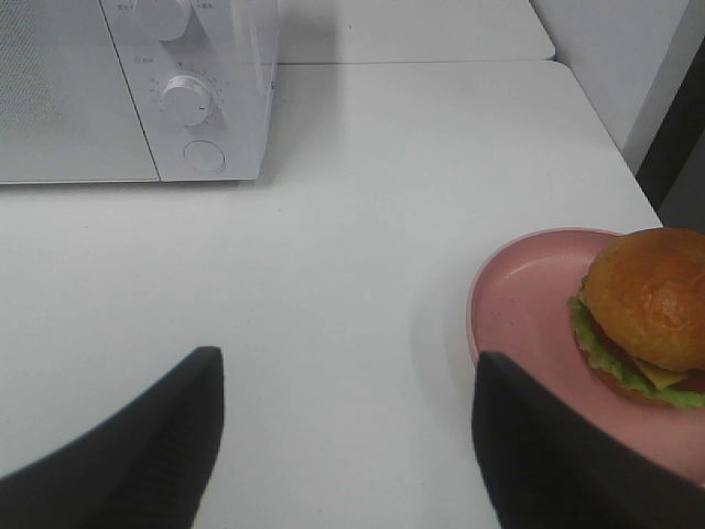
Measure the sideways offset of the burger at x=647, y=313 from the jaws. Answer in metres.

right by 0.179 m

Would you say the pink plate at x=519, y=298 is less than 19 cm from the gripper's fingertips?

no

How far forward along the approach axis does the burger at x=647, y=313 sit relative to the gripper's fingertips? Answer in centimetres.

~18.9 cm

